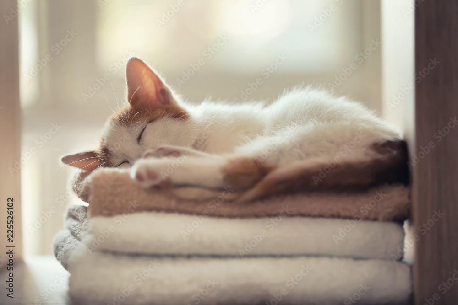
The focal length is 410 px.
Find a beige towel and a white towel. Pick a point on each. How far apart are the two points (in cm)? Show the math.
Beige towel: pixel (219, 204), depth ≈ 36.2 cm
White towel: pixel (244, 237), depth ≈ 34.7 cm
Gap in the image plane ≈ 3.4 cm
Depth gap = 36.2 − 34.7 = 1.5 cm
Straight-line distance = √(gap in the image plane² + depth gap²) = √(3.4² + 1.5²) = 3.7 cm
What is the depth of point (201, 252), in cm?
34.9
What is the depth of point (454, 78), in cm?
34.4
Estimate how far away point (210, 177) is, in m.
0.365
